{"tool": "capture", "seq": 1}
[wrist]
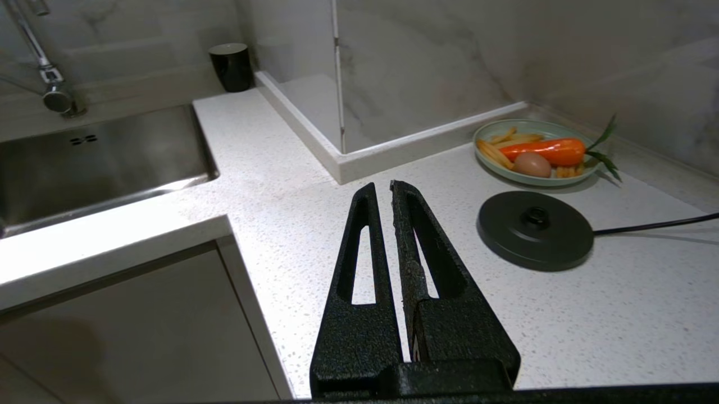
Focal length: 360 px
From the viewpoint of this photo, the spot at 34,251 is 485 millimeters away.
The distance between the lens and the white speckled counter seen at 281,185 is 588 millimeters.
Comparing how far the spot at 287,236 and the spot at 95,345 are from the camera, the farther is the spot at 95,345.
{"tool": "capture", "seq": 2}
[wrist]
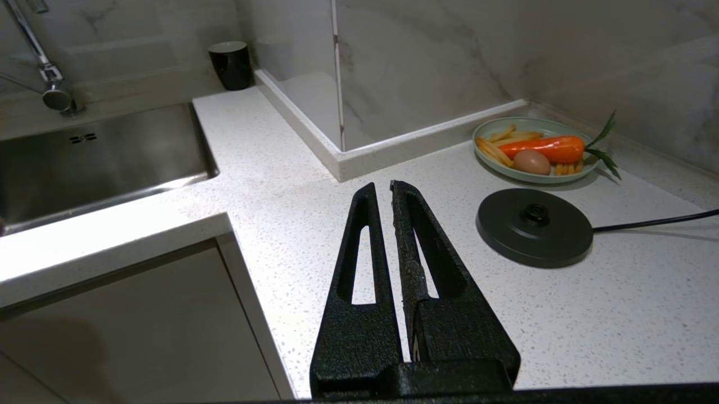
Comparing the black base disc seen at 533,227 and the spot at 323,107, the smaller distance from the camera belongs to the black base disc seen at 533,227.
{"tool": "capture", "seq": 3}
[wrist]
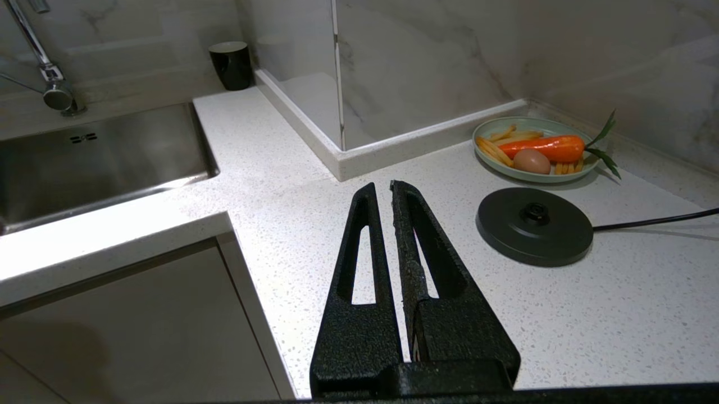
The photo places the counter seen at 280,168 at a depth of 619 millimeters.
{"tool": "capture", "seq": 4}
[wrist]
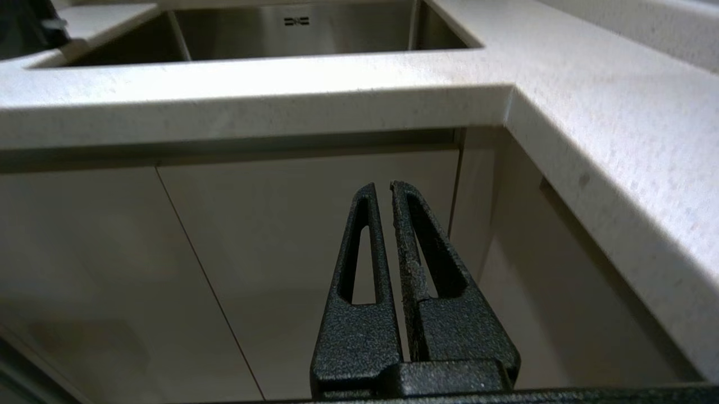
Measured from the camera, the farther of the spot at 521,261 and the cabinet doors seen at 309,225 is the cabinet doors seen at 309,225.
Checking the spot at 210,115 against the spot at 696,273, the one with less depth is the spot at 696,273.
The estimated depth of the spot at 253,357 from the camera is 606 millimeters.
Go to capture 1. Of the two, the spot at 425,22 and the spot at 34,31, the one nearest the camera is the spot at 425,22.
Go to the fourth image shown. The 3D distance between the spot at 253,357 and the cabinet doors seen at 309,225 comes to 315 millimeters.
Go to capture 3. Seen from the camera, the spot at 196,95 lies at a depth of 898 millimeters.
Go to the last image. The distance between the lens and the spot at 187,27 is 718 millimeters.
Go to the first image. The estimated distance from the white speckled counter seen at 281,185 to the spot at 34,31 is 670 millimeters.
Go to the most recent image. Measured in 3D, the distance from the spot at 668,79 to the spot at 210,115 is 401 millimeters.
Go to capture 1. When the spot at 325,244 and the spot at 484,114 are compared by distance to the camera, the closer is the spot at 325,244.
